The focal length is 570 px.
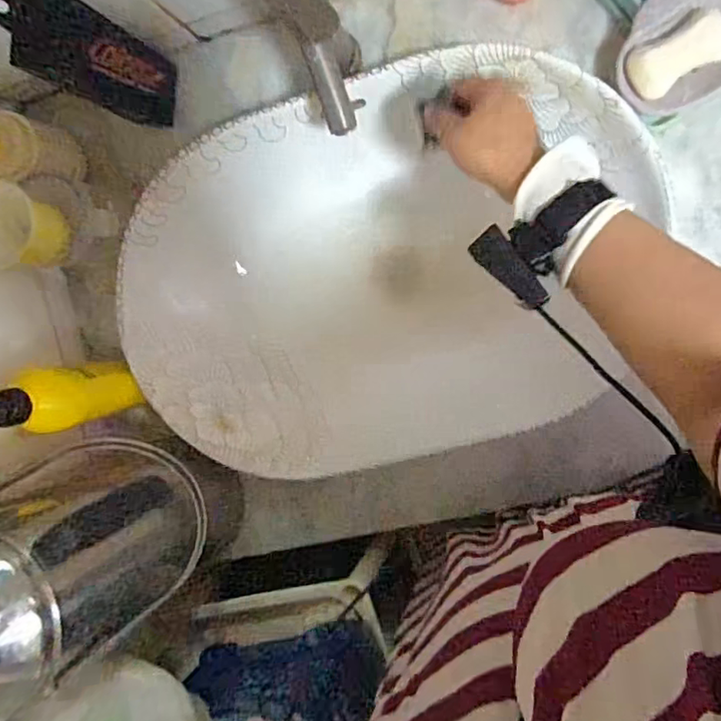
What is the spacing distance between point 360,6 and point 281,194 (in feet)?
0.718

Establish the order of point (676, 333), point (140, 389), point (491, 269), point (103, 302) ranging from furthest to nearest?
point (103, 302), point (140, 389), point (491, 269), point (676, 333)

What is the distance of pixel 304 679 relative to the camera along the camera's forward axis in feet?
1.978

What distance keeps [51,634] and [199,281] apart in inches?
14.91

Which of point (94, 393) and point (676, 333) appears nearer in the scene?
point (676, 333)

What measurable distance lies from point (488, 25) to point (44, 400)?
58.3 cm

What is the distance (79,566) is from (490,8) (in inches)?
25.56

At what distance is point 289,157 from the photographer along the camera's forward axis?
2.090ft

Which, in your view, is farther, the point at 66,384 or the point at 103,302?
the point at 103,302

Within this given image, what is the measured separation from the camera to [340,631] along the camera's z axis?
0.633 metres

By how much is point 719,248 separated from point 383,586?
525mm

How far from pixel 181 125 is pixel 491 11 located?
1.232 feet

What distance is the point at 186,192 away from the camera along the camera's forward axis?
0.651 m

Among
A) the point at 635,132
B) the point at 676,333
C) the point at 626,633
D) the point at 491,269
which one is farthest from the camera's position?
the point at 635,132

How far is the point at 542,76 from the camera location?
1.737ft

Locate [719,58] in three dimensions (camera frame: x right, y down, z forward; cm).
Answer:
(33.3, -28.1, 47.9)

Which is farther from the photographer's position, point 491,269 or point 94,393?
point 94,393

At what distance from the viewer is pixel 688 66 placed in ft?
1.618

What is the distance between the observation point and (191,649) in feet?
1.915

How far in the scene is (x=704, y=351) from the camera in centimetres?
32.0

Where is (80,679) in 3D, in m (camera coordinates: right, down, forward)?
(-0.227, 0.264, 0.514)

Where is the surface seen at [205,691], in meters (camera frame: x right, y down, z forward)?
(-0.141, 0.311, 0.569)

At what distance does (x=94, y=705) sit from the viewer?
1.659 feet
